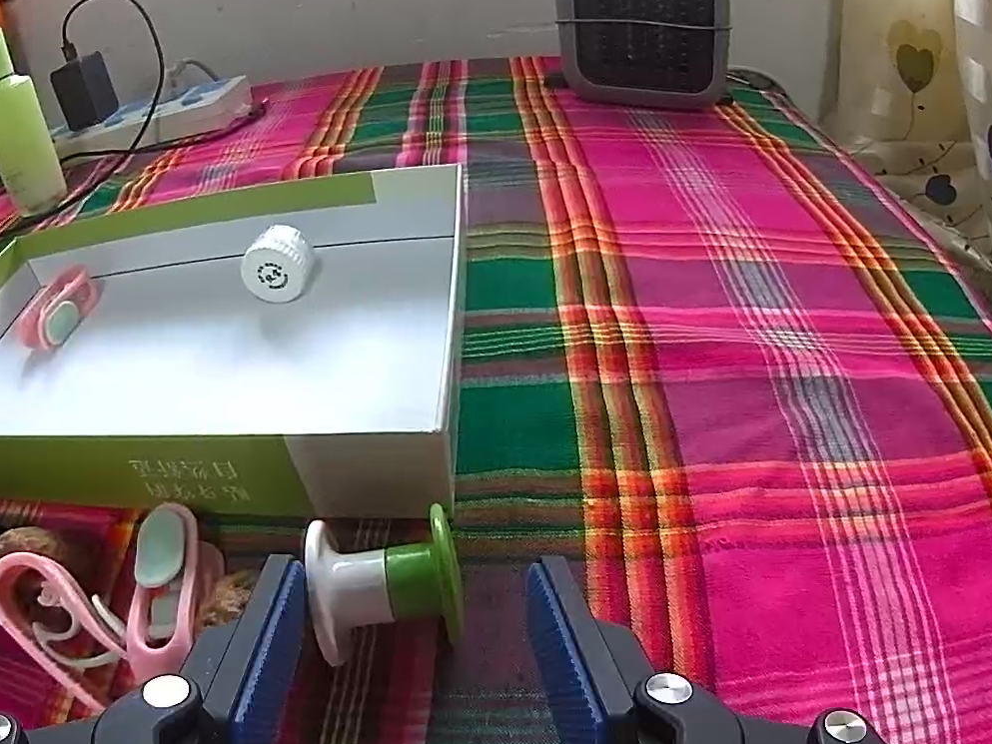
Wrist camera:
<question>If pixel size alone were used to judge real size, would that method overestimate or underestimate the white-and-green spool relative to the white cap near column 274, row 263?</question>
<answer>overestimate</answer>
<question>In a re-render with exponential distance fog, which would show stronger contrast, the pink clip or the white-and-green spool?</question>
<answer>the white-and-green spool</answer>
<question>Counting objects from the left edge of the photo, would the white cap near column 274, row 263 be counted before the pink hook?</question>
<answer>no</answer>
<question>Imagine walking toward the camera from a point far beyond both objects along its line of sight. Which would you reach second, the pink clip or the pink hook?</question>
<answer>the pink hook</answer>
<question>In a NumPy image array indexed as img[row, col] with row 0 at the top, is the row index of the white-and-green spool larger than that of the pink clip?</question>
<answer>yes</answer>
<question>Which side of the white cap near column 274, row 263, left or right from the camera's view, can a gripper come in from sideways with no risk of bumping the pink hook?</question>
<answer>right</answer>
